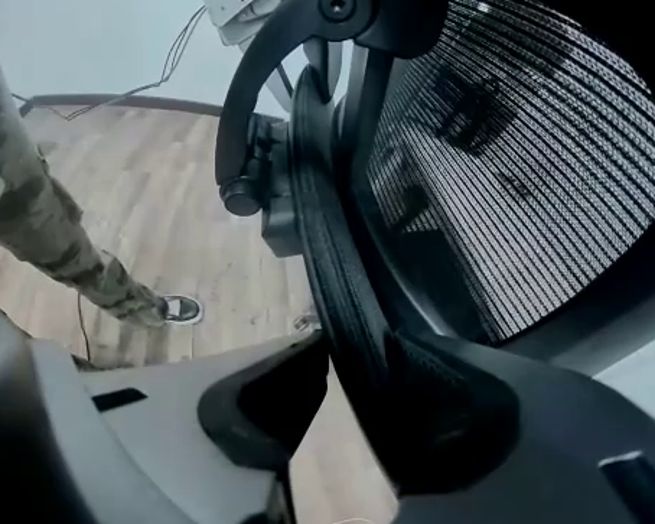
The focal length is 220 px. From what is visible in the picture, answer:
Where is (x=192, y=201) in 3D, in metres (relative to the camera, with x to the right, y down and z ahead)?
(-0.714, -0.290, 1.041)

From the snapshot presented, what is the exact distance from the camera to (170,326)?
77.9 cm

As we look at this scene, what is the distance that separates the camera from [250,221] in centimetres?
110.7

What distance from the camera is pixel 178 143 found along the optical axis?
1161 mm

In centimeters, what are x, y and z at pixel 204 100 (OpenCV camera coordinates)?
(-97.0, -114.4, 126.3)

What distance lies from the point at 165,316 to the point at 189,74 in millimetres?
1554

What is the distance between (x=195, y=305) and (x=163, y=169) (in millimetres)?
820

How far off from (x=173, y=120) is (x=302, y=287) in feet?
4.967

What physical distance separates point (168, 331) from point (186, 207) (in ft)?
1.970

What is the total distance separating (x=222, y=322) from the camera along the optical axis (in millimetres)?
860

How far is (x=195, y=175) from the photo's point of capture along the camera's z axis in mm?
1110

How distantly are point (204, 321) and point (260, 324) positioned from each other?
0.224 meters

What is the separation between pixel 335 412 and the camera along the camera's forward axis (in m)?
0.823

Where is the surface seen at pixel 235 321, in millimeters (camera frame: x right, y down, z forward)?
(-372, 246, 880)

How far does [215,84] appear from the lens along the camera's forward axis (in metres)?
1.174

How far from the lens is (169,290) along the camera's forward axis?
833 mm

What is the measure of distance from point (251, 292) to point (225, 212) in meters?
0.445

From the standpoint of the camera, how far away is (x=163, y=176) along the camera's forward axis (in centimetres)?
103.4
